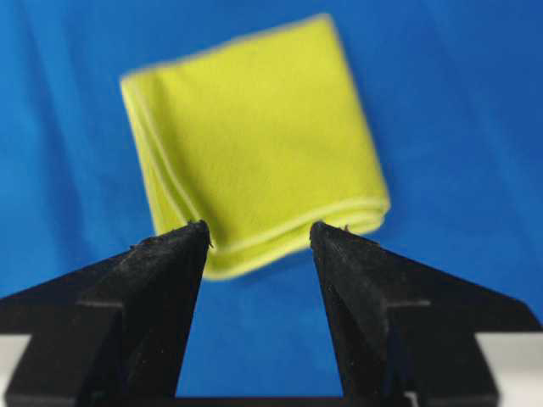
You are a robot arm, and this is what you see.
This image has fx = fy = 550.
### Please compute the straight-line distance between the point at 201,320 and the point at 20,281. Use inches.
4.5 inches

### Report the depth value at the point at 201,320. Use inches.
13.4 inches

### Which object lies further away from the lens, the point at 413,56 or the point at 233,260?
the point at 413,56

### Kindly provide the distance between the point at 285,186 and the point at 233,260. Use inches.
2.2 inches

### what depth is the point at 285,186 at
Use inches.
13.6 inches

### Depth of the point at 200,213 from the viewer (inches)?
13.3 inches

